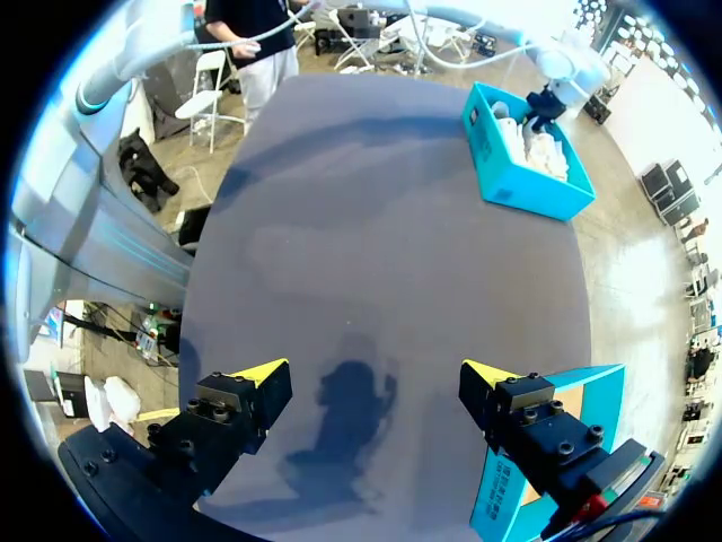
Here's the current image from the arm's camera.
what is distance of point (392,243) to the camera
a. 45.2 centimeters b. 21.5 centimeters c. 95.2 centimeters d. 10.2 centimeters
a

What's the depth to point (352,440)?
a. 34.3 centimeters b. 51.6 centimeters
a

What's the straight distance from point (388,216) over to point (423,475)?
a. 52.1 centimeters b. 101.3 centimeters
a

distance from camera to point (292,436)?
a. 33.6 centimeters b. 53.5 centimeters c. 135.9 centimeters d. 85.3 centimeters
a

What's the camera's distance to point (520,264)?
a. 157.1 centimeters b. 85.1 centimeters c. 46.1 centimeters
c

the depth at point (474,238)?
a. 4.9 centimeters b. 10.5 centimeters c. 47.0 centimeters d. 22.2 centimeters
c

what is distance of point (388,216) to the camera
a. 46.9 centimeters b. 25.4 centimeters c. 86.6 centimeters
a

